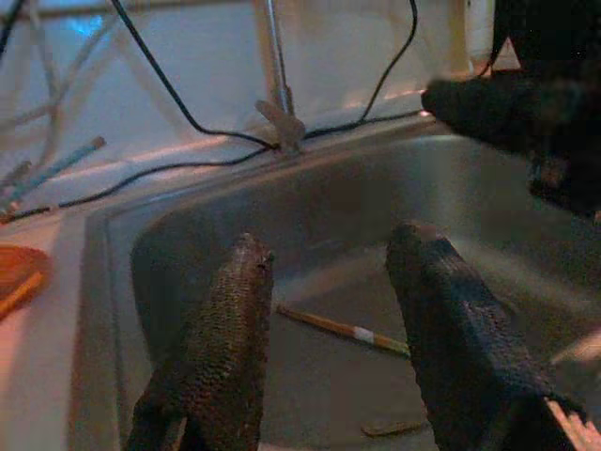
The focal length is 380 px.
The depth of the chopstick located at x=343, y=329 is 46.1 cm.
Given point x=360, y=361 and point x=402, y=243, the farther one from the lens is point x=360, y=361.
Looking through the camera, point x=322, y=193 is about 50.7 cm away.
